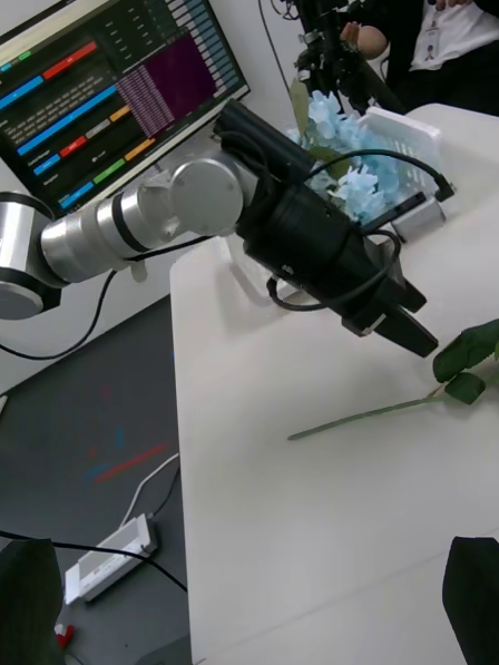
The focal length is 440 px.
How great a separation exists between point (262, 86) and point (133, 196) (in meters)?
2.060

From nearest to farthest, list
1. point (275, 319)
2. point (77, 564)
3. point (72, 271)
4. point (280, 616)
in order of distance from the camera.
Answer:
point (280, 616)
point (72, 271)
point (275, 319)
point (77, 564)

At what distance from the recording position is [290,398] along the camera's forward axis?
574 mm

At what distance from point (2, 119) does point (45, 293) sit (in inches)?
59.71

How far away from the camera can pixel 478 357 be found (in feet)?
1.415

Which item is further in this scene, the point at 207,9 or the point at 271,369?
the point at 207,9

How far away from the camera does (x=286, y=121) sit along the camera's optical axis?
7.421 ft

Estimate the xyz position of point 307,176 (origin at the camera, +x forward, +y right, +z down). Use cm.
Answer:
(39.8, 5.3, -14.2)

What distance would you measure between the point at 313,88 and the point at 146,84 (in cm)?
105.0

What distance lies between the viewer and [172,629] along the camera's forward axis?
1.232m

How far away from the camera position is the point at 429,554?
366 mm

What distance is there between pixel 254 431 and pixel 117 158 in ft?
5.350

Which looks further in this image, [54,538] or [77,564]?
[54,538]

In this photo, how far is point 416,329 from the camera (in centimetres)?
40.8

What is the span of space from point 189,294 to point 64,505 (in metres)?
1.389

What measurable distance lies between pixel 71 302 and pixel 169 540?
1665mm

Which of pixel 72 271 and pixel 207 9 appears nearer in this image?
pixel 72 271

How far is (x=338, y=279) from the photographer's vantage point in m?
0.403

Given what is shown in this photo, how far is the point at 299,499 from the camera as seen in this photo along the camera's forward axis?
464 mm

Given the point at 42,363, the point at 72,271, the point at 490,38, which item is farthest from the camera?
the point at 42,363

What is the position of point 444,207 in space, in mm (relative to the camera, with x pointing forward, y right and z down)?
(694, 308, -197)

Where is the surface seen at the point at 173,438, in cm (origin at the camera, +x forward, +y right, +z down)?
(179.1, -31.4, 43.5)

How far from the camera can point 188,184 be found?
0.368 m
